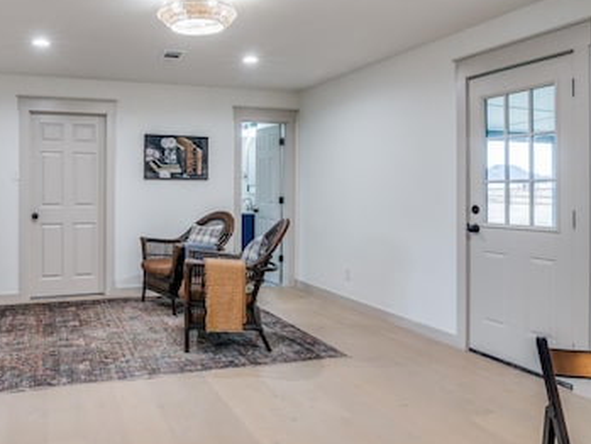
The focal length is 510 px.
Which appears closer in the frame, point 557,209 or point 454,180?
point 557,209

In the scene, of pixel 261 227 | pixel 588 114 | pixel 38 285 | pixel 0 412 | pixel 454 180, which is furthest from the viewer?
pixel 261 227

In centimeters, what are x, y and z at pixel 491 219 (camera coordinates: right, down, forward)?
(136, -4, 398)

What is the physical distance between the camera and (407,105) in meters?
4.64

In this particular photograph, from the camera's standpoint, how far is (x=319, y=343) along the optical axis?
4.18 m

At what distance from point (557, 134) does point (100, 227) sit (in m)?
4.24

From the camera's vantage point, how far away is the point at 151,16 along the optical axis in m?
3.27

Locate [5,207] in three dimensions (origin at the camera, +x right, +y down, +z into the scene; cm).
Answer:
(-298, -14, 486)

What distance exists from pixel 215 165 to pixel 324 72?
1.64 metres

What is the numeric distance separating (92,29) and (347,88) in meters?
2.77

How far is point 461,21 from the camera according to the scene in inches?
149

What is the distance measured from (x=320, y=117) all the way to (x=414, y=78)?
1.52m

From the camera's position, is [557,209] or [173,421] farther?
[557,209]

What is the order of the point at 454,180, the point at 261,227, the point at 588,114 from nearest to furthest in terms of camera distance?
the point at 588,114, the point at 454,180, the point at 261,227

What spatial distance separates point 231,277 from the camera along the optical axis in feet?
12.1

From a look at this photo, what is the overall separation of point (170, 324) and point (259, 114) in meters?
2.85

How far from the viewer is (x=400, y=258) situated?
4.76 metres

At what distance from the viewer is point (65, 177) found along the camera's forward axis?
5175mm

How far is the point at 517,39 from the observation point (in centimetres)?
364

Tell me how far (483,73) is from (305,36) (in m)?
1.32

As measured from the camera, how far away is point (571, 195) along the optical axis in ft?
11.3

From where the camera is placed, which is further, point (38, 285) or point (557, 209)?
point (38, 285)

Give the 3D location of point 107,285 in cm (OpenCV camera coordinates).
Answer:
(-206, 70, 541)
